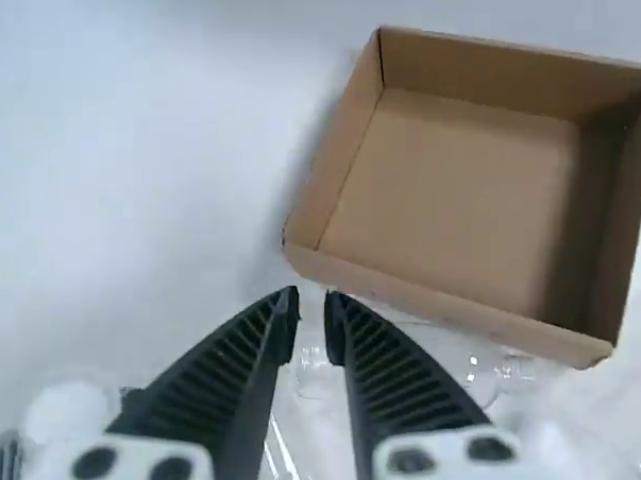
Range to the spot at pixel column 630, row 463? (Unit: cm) I'd say 23.1 cm.
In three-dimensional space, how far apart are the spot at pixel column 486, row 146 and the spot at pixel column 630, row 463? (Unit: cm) 19.6 cm or so.
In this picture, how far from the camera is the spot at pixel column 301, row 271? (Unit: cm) Somewhere near 28.9 cm.
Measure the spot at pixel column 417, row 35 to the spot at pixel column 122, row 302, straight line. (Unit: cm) Close to 25.1 cm.
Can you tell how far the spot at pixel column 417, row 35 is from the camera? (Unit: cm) Maybe 29.4 cm.
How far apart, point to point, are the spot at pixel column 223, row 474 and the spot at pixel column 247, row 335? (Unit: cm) About 3.8 cm, straight-line.
